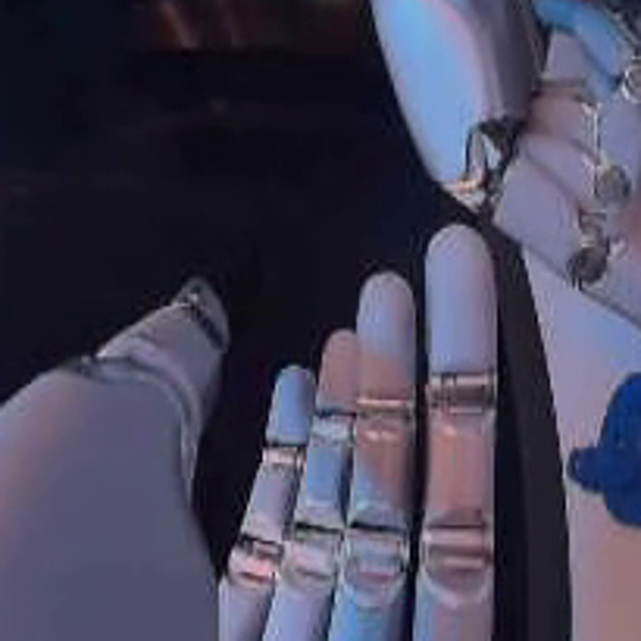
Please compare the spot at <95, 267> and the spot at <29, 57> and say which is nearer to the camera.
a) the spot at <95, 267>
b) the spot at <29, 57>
a
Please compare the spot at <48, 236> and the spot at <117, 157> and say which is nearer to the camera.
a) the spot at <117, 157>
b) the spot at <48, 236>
b
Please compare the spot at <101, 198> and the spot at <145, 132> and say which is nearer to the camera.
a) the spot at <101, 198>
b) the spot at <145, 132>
a
